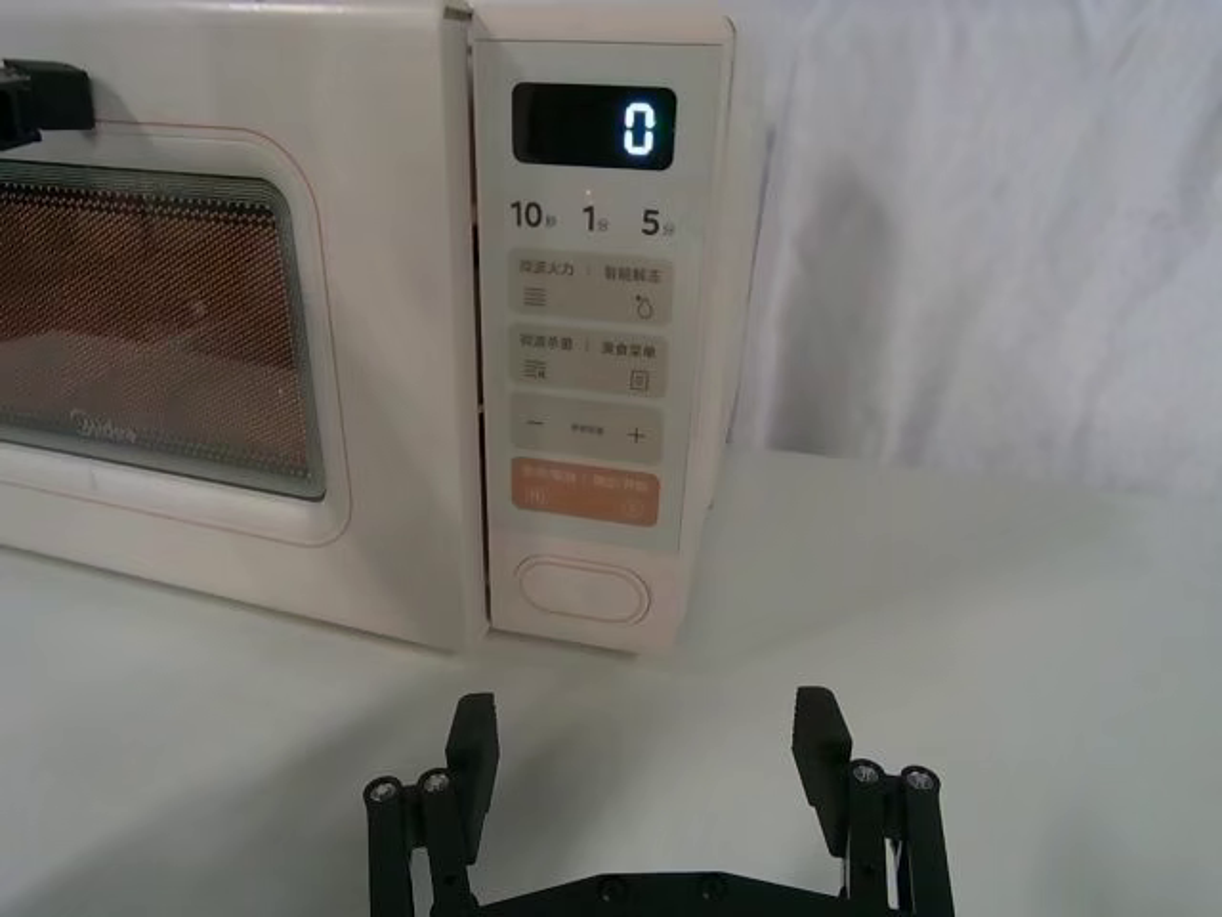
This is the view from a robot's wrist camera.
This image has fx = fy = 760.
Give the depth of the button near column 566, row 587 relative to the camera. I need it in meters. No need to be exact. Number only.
0.32
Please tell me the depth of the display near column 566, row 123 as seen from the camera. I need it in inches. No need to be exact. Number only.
9
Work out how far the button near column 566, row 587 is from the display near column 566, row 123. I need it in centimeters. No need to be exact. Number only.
18
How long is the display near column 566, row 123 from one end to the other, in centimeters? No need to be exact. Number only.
5
